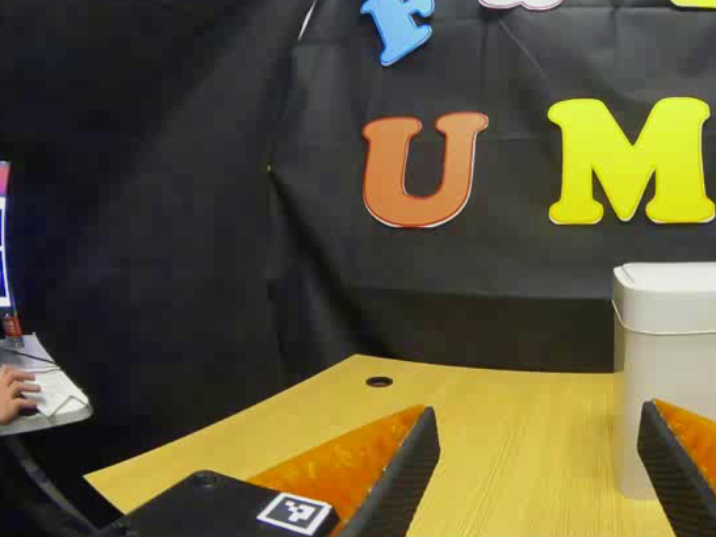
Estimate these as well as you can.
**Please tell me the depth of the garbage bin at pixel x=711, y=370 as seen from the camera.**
approx. 27.0 cm

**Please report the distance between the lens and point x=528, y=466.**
approx. 51.0 cm

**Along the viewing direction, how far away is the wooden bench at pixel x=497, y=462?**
approx. 53.8 cm

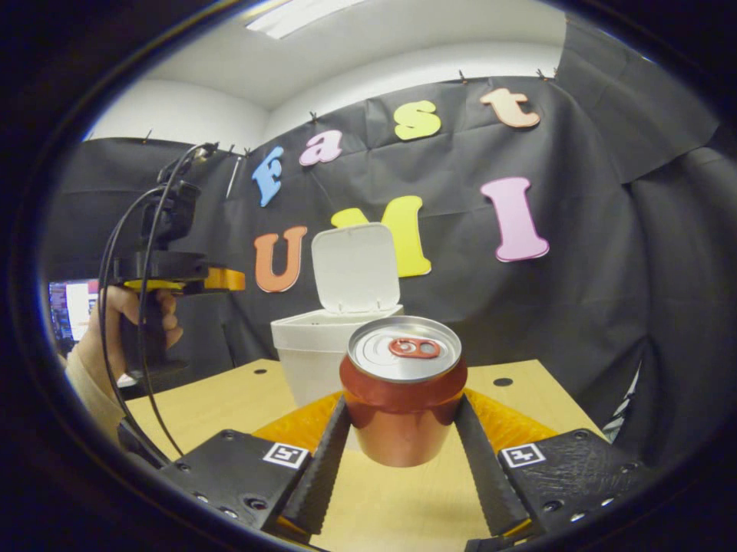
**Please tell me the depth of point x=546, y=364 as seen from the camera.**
approx. 58.0 cm

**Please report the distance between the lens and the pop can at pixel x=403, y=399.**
approx. 8.8 cm

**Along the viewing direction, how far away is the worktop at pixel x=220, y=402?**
approx. 54.6 cm

